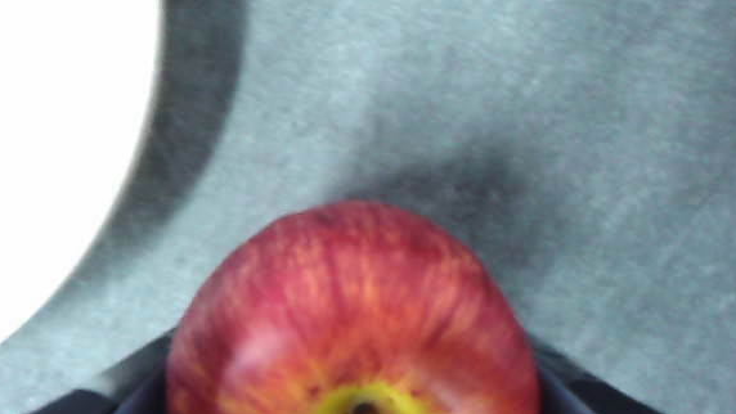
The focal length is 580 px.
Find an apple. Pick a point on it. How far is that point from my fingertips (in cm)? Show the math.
Where the fingertips would meet: at (348, 334), depth ~ 13.4 cm
Apple: at (351, 350), depth ~ 8.8 cm
Forward = object depth - fingertip depth = 8.8 - 13.4 = -4.6 cm
Right of the fingertips ~ 0.1 cm
Down from the fingertips ~ -0.6 cm
Straight-line distance = sqrt(forward**2 + right**2 + down**2) = sqrt((-4.6)**2 + 0.1**2 + (-0.6)**2) = 4.6 cm
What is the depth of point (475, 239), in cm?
15.3
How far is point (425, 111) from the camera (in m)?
0.15
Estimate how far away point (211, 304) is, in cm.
9.5
